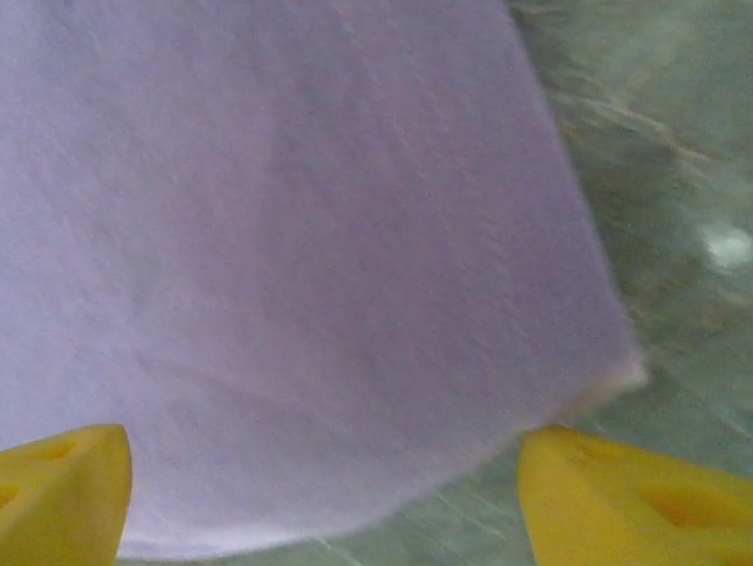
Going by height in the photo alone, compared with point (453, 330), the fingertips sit lower.
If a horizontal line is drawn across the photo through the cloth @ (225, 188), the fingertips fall below it.
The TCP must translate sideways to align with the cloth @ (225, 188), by 1.8 cm to the left.
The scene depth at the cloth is 10.2 cm.
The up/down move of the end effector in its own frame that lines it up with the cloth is 3.8 cm up.
